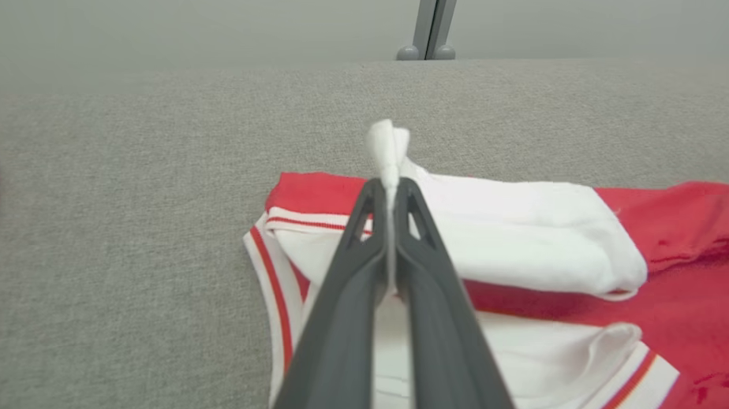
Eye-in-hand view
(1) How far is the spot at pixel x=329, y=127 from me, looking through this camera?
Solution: About 270 mm.
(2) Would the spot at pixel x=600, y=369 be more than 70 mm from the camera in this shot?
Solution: Yes.
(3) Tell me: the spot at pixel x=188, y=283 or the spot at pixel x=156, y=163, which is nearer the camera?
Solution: The spot at pixel x=188, y=283.
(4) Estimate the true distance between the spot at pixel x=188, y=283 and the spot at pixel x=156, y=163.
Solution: About 90 mm.
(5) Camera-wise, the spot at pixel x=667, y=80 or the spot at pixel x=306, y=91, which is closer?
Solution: The spot at pixel x=306, y=91.
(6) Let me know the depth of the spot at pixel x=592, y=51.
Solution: About 717 mm.
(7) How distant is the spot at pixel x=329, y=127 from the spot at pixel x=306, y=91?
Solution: About 60 mm.
